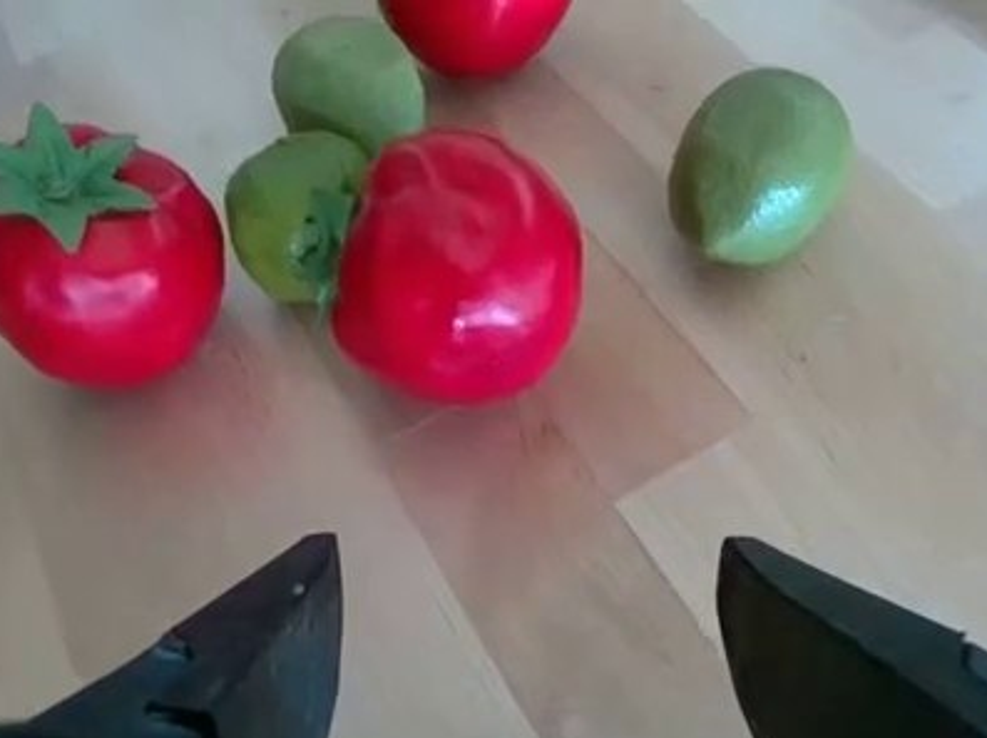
Suppose the green fruit near (762,165) gets nudged to the right in the picture; would it end up more centred?
Answer:
no
Drag the green fruit near (762,165) horizontally toward the nearest side edge of the frame. Which of its sides is at the back, left or right?
Answer:
left
